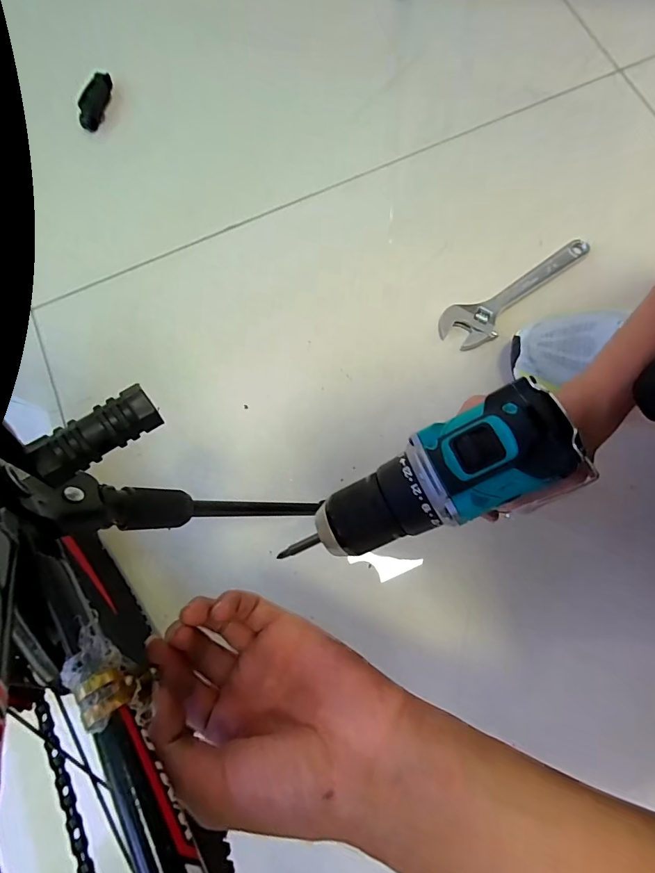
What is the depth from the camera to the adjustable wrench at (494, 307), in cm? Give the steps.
Edges: (437, 330), (590, 249)
True size across the view: about 19.3 cm
Size in pixels = sqrt((590 - 437)^2 + (330 - 249)^2) = 173 px
Focal length: about 420 px
Distance = focal length * true size / size in pixels = 420 * 19.3 / 173 = 46.9 cm
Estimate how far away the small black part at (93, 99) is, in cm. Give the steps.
Edges: (106, 72), (86, 131)
True size across the view: about 8.1 cm
Size in pixels = sqrt((106 - 86)^2 + (131 - 72)^2) = 62 px
Distance = focal length * true size / size in pixels = 420 * 8.1 / 62 = 54.9 cm
